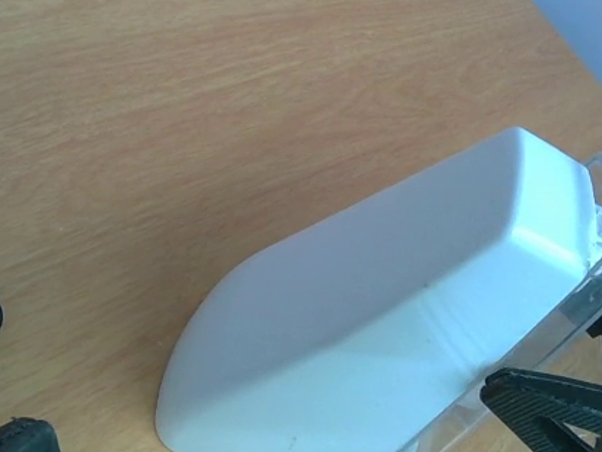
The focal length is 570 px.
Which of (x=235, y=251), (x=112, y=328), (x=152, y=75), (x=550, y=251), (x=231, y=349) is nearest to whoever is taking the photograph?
(x=550, y=251)

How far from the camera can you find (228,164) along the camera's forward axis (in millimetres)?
355

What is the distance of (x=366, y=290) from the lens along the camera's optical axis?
0.16 m

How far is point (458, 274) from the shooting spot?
0.453ft

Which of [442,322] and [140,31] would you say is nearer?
[442,322]

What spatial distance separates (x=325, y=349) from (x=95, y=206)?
18.4 cm

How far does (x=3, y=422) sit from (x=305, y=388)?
140mm

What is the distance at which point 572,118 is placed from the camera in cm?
55.1

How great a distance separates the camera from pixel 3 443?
8.2 cm

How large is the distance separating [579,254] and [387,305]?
0.05 m

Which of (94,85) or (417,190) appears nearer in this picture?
(417,190)

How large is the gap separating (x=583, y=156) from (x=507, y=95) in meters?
0.09

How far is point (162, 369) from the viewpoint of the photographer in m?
0.28

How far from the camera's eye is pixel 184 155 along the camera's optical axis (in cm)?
34.5

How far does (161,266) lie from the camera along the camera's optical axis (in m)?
0.30

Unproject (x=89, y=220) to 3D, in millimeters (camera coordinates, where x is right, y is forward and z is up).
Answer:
(-110, 301, 2)

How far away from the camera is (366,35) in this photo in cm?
47.8

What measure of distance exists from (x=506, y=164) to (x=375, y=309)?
0.05 meters

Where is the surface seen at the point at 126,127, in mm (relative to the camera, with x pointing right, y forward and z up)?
(-102, 339, 57)

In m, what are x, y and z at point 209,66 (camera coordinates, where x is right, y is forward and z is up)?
(-0.061, 0.389, 0.106)

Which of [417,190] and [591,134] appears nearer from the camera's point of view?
[417,190]

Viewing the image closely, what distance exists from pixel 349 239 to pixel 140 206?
168 millimetres

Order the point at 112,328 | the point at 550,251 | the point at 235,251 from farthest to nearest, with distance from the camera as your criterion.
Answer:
1. the point at 235,251
2. the point at 112,328
3. the point at 550,251
